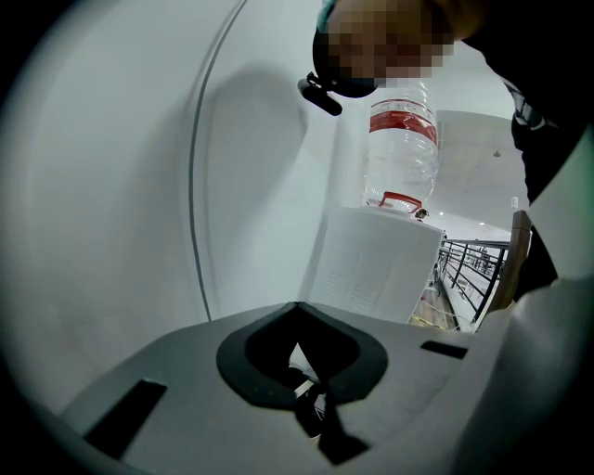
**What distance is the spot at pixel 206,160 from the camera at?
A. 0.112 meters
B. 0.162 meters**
B.

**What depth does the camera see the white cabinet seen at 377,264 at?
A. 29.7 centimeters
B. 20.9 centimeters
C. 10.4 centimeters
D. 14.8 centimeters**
A.

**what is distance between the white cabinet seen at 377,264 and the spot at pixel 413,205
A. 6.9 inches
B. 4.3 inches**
A.

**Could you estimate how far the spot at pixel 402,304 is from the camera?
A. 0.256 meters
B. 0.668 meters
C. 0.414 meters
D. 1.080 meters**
A.

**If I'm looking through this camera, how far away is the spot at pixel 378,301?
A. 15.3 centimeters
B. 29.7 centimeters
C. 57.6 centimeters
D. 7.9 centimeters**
B.

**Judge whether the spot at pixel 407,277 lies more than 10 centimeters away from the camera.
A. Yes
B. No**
A.

